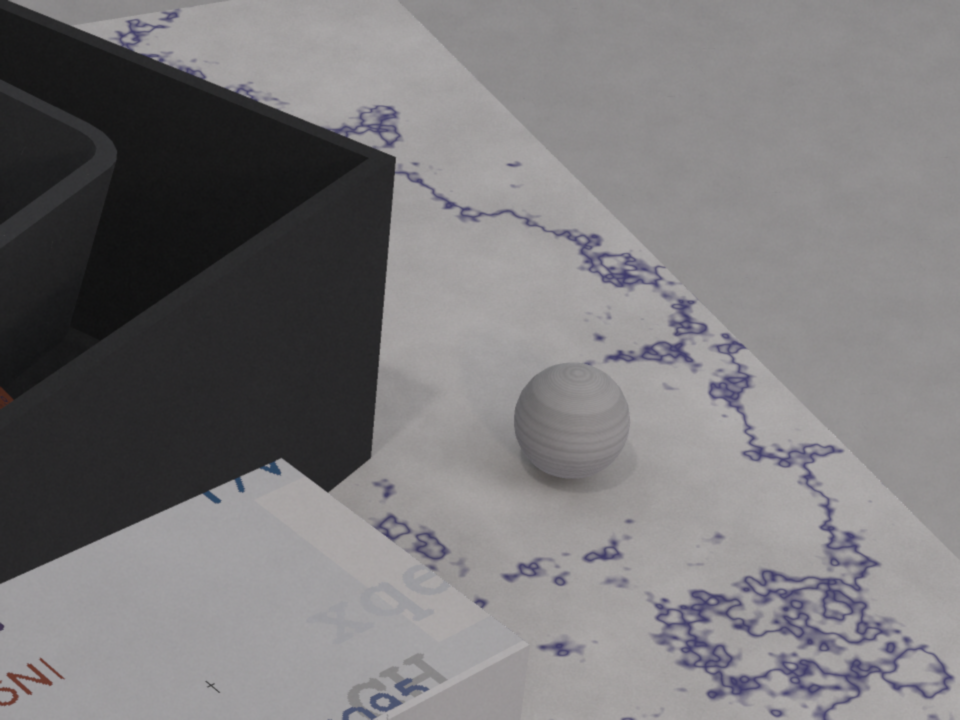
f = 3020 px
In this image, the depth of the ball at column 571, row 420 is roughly 1.015m.
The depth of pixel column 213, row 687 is 0.478m.
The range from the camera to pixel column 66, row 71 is 1.030m.
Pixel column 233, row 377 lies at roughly 0.935m from the camera.
